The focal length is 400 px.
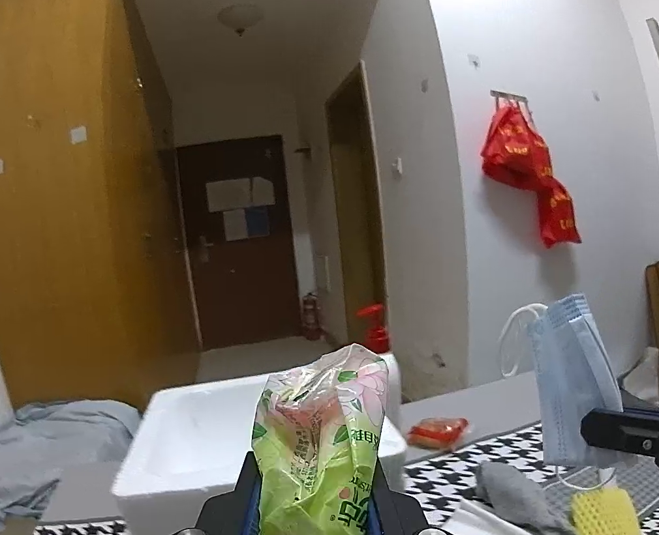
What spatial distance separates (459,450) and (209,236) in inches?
141.34

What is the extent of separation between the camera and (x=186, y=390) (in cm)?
33.9

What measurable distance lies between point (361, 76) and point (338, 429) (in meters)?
2.412

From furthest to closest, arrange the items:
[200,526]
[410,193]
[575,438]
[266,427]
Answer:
[410,193] → [575,438] → [266,427] → [200,526]

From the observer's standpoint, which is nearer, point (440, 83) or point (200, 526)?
point (200, 526)

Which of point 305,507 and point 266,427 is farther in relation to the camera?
point 266,427

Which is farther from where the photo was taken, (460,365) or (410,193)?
(410,193)

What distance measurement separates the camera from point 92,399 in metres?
1.253

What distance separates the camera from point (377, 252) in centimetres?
253.3

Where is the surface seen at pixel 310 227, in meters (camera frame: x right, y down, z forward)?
(-0.181, -0.386, 3.867)

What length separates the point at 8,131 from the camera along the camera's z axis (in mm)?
1103

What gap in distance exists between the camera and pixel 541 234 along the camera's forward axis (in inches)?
60.20

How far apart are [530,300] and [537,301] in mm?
47

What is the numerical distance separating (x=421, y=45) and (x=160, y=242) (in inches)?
71.02

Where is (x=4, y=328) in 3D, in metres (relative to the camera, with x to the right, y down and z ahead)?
(-1.220, 0.150, 1.142)

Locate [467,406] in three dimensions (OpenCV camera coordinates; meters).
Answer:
(0.222, 0.212, 0.583)

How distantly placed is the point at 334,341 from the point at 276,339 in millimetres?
759

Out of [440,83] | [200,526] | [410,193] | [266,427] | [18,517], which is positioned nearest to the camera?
[200,526]

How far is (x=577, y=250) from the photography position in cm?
163.5

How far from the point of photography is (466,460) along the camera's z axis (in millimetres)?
436

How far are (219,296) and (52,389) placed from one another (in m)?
2.607

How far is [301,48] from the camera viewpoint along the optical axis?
2986 millimetres

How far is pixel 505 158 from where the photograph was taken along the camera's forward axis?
136.9 centimetres
